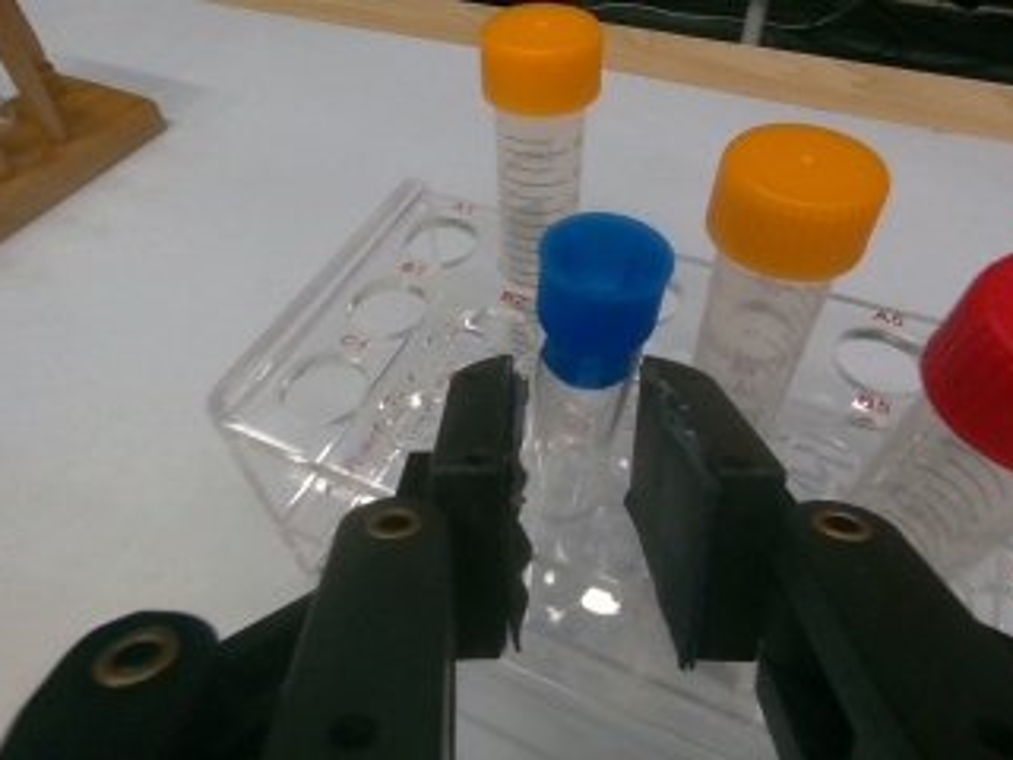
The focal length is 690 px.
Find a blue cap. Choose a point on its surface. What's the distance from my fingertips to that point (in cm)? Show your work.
Where the fingertips would meet: pixel (563, 419), depth ≈ 11.2 cm
Blue cap: pixel (606, 258), depth ≈ 6.7 cm
Forward = object depth - fingertip depth = 6.7 - 11.2 = -4.5 cm
Right of the fingertips ≈ 0.1 cm
Down from the fingertips ≈ -1.8 cm
Total distance = sqrt(forward^2 + right^2 + down^2) = sqrt((-4.5)^2 + 0.1^2 + (-1.8)^2) = 4.8 cm
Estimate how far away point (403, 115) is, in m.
0.330
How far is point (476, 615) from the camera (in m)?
0.073
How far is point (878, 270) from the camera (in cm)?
24.8
